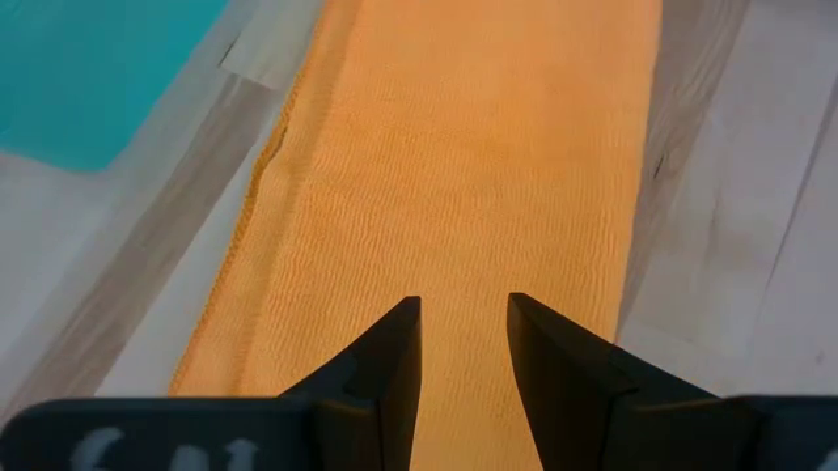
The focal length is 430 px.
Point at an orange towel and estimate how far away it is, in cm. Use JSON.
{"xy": [443, 187], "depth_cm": 18.5}
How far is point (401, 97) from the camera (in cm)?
19.6
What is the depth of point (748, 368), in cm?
16.1
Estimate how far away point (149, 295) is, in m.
0.179
